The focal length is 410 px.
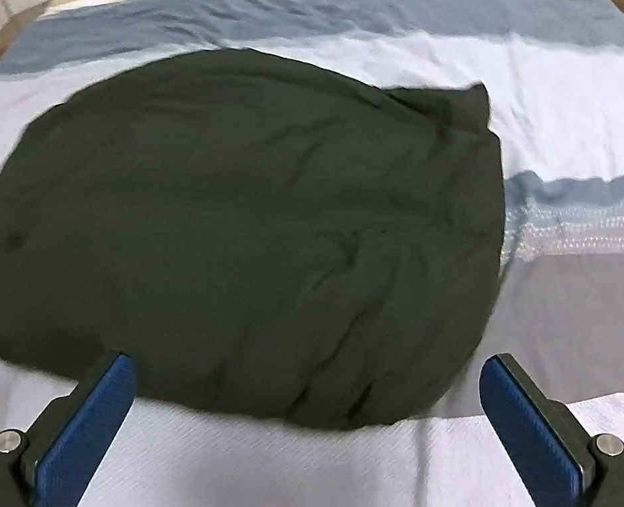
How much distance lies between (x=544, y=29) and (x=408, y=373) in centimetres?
64.8

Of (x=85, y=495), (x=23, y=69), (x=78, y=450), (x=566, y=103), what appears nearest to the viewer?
(x=78, y=450)

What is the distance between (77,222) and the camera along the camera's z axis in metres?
0.294

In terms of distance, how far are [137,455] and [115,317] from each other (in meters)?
0.119

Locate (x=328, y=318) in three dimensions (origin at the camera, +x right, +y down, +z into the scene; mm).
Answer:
(10, 40, 249)

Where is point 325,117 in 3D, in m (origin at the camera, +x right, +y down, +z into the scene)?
(0.011, -0.112, 0.327)

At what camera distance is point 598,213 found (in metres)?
0.348

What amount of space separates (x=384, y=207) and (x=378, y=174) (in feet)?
0.095

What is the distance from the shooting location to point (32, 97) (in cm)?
60.3

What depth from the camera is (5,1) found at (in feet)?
4.087

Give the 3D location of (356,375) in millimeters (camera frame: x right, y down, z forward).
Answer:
(26, 72, 236)

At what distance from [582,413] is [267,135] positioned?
33.9 centimetres

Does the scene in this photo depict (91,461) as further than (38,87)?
No

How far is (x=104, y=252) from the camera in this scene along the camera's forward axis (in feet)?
0.919

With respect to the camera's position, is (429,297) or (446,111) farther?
(446,111)

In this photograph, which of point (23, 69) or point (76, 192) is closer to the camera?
point (76, 192)

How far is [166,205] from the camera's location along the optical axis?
0.294 metres

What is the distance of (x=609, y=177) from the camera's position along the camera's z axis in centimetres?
36.8

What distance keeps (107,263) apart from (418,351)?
0.741 ft

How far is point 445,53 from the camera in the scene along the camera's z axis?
1.693 feet

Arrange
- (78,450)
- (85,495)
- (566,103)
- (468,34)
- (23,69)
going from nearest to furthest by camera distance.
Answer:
(78,450) → (85,495) → (566,103) → (468,34) → (23,69)

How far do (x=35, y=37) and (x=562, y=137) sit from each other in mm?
1148

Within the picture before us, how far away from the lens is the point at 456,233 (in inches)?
11.77
